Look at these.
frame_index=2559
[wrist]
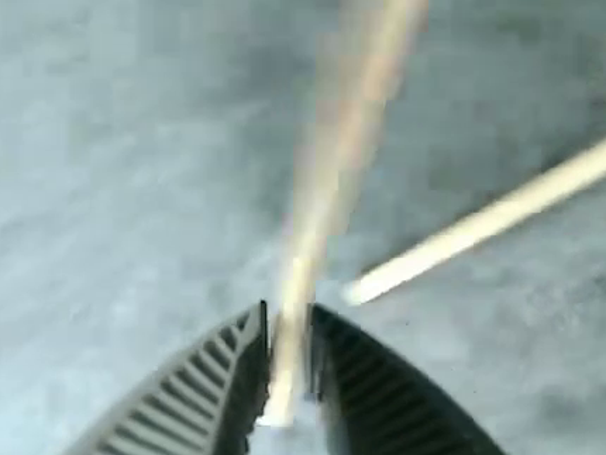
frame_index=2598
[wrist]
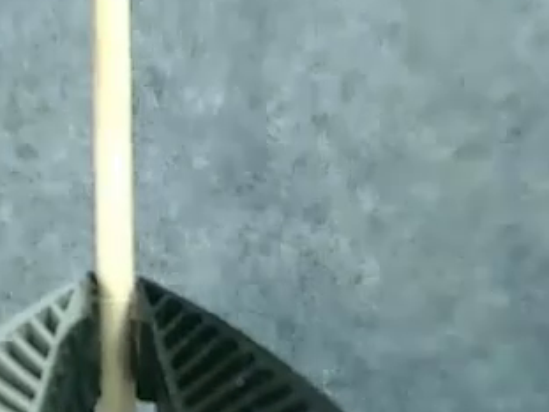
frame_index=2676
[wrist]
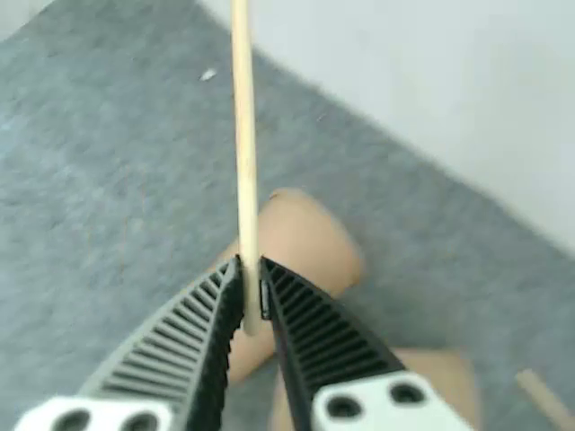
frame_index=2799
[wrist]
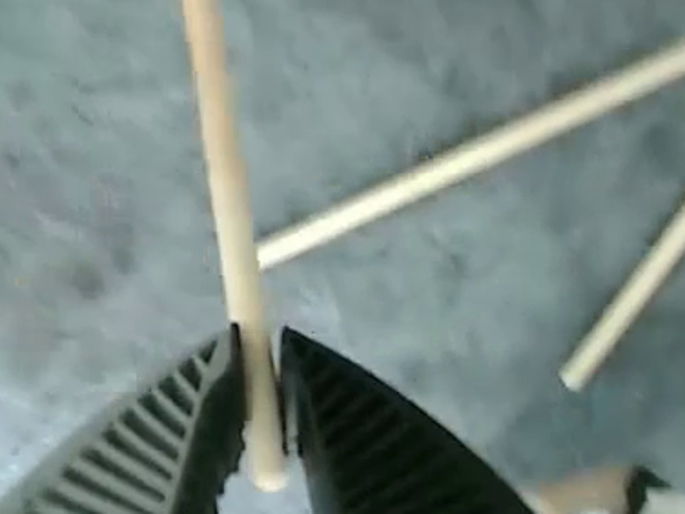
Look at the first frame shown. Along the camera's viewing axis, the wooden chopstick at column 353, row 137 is 0.13m out.
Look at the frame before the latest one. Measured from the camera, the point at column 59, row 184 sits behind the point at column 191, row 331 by 0.16m.
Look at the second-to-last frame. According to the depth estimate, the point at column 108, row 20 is 0.31m from the camera.
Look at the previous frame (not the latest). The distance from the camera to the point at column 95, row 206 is 0.26m.
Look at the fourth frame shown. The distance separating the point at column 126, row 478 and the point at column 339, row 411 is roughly 0.03m.
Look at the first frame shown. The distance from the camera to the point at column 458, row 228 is 0.14m.
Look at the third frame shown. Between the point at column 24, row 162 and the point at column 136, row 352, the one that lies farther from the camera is the point at column 24, row 162.
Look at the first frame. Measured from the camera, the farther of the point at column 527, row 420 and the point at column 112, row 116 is the point at column 527, row 420.
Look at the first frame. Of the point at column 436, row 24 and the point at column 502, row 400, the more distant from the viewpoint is the point at column 502, row 400.
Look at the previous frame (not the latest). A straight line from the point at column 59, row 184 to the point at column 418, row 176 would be 0.25m long.
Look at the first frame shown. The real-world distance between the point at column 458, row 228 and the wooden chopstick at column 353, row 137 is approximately 0.03m.
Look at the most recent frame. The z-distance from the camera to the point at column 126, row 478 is 0.10m.
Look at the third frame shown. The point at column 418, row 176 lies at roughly 0.31m from the camera.
